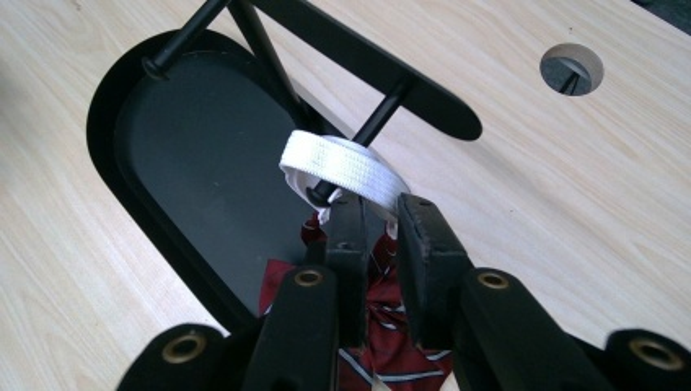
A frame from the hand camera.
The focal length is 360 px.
What distance separates the spot at pixel (x=527, y=225) from the camera?

approximately 0.267 m

Guess how far the white strap near (x=343, y=166) is from the lens.

approximately 0.090 m

The spot at pixel (x=59, y=336) — depth?

approximately 0.278 m

Find the depth of the spot at pixel (x=388, y=147).

approximately 0.293 m

